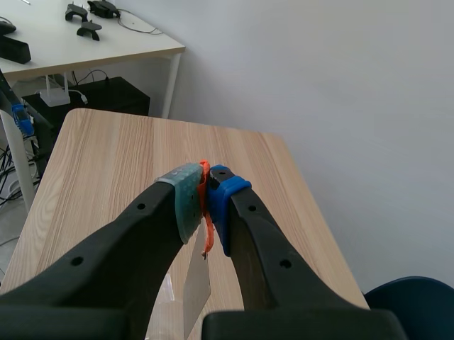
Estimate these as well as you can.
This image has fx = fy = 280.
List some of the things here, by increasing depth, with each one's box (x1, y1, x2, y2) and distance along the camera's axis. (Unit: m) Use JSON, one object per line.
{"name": "white desk", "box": [0, 0, 185, 210], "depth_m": 0.865}
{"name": "black plastic bracket", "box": [77, 21, 102, 41], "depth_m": 0.962}
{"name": "white router", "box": [40, 72, 70, 107], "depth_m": 1.064}
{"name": "black box", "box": [23, 77, 150, 176], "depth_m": 1.215}

